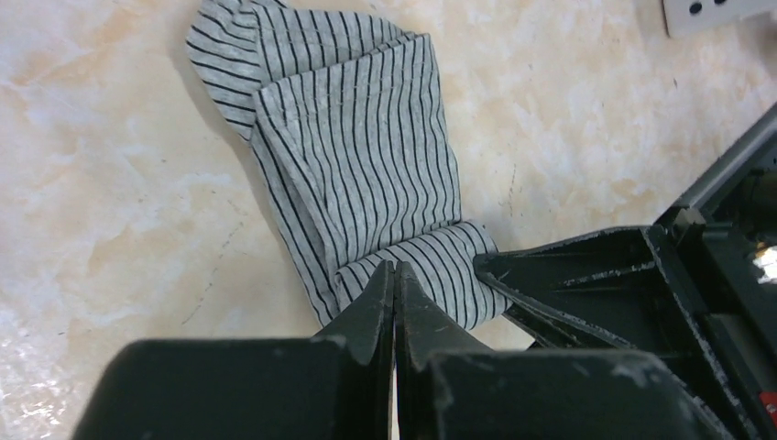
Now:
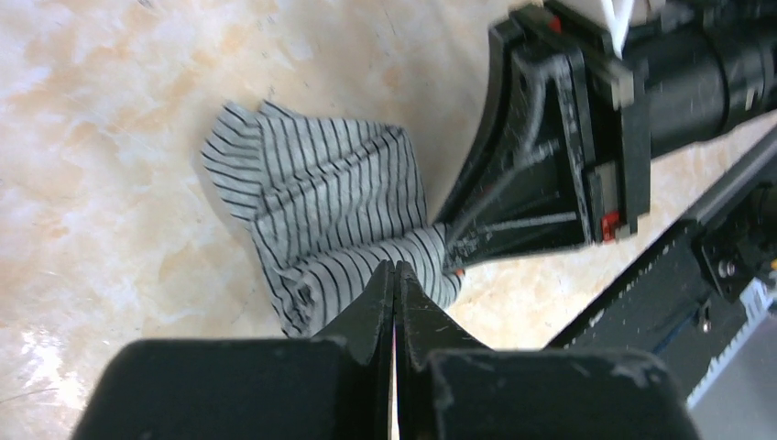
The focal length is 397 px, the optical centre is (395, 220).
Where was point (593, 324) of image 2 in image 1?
hidden
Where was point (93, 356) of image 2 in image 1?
[3, 367]
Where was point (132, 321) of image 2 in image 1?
[54, 323]
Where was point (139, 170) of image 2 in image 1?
[59, 136]
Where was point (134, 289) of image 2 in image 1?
[55, 284]
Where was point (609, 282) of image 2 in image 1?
hidden
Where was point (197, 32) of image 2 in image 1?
out of view
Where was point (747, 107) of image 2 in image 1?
moved
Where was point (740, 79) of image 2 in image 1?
out of view
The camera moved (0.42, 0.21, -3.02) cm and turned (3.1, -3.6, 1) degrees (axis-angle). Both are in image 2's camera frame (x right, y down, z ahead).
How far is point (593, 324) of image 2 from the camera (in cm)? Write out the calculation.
In image 1: hidden, so can't triangulate
Depth by eye: about 29.4 cm
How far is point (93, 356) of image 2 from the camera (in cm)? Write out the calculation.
In image 1: (3, 367)
Lens distortion: small
With the camera's turn undone = (3, 367) rotated by (-3.1, 3.6, -1) degrees = (45, 389)
Parallax in x = 45 - 93 = -48 px
Pixels from centre = 45 - 395 = -350 px
Depth = (focal length * move right - pixels from centre * move ahead) / parallax = (397 * 0.42 - (-350) * (-3.02)) / (-48) = (166.74 - 1057) / (-48) = -890.26 / (-48) = 18.5 cm
